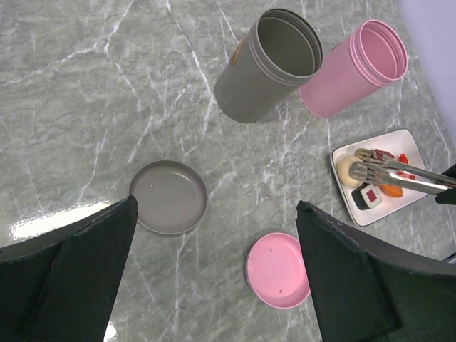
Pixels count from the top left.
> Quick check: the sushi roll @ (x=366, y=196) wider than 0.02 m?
yep
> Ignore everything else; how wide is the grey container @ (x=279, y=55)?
0.099 m, roughly.
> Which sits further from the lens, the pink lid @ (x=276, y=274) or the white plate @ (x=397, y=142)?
The white plate lies farther out.
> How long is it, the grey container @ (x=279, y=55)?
Somewhere around 0.180 m.
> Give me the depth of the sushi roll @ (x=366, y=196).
It's 0.518 m away.
